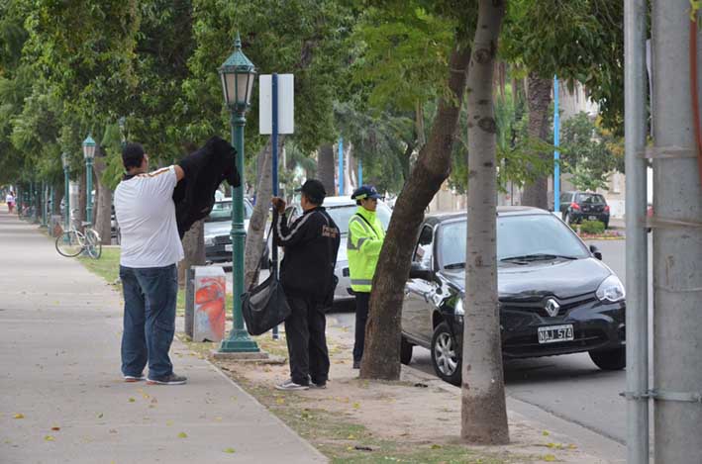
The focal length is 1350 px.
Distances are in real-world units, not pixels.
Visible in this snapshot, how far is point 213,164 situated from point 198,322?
439cm

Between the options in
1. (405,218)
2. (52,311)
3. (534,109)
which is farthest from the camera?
(534,109)

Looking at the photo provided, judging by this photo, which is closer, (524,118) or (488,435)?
(488,435)

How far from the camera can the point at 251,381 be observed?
11906 millimetres

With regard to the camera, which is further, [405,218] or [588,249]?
[588,249]

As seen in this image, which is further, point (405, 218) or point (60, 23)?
point (60, 23)

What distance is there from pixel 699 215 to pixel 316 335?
22.5ft

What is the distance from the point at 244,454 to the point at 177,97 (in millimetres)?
15124

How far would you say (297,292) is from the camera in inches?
439

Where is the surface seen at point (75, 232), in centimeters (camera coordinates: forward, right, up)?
(3734, -762, -3)

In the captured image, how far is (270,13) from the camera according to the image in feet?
65.7

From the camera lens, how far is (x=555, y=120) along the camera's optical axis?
48625mm

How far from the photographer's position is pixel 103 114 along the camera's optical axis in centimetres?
2275

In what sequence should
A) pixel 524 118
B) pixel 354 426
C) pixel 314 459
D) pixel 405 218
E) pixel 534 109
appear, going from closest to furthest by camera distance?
pixel 314 459 < pixel 354 426 < pixel 405 218 < pixel 534 109 < pixel 524 118

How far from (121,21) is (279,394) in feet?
16.4

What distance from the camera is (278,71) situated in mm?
20688

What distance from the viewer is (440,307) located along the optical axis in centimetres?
1273

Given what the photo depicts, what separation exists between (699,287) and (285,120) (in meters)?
8.98

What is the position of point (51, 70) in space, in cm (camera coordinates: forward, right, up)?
(2248, -498, 269)

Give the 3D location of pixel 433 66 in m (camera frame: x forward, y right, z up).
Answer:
(11.09, 0.68, 1.36)

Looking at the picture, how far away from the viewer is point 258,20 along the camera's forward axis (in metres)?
19.6

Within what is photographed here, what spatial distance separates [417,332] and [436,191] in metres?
2.74

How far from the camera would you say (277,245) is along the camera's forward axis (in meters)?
11.1
